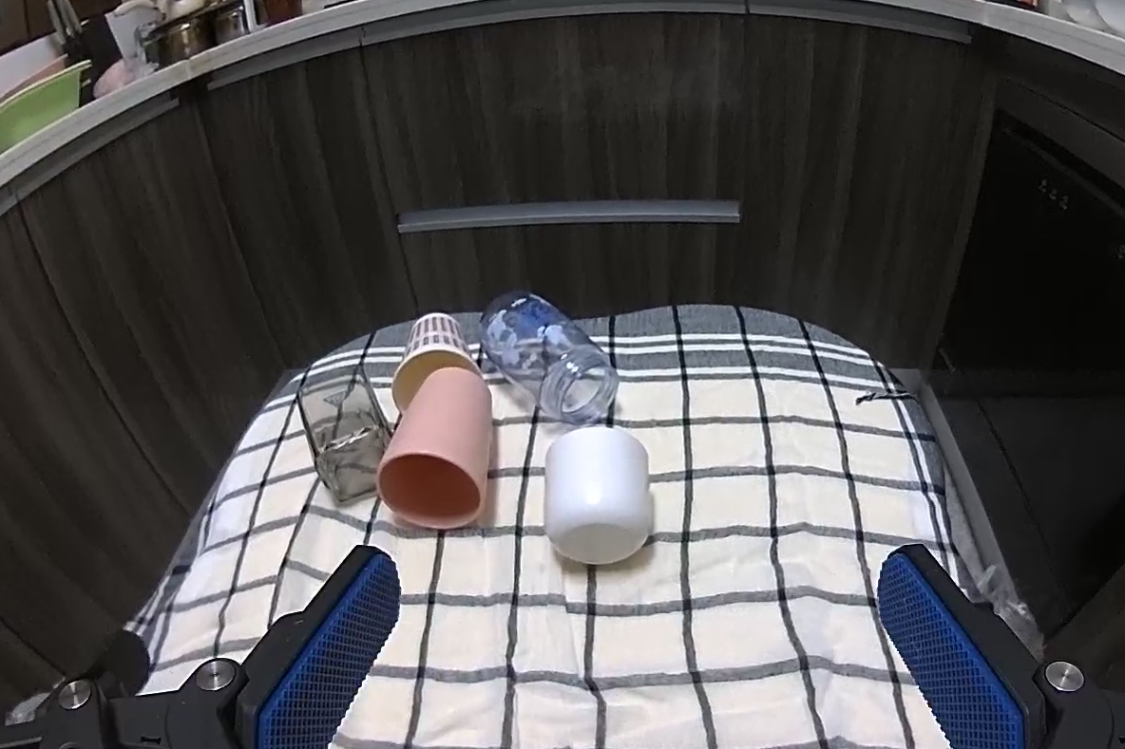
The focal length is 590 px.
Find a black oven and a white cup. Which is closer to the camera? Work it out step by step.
Black oven: pixel (1111, 320), depth ≈ 51.2 cm
White cup: pixel (599, 513), depth ≈ 33.1 cm
Comparison: 33.1 < 51.2
Answer: white cup
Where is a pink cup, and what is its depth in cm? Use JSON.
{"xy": [429, 500], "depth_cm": 38.6}
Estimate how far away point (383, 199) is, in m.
0.92
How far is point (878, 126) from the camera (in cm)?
80.0
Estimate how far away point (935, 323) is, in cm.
102.3
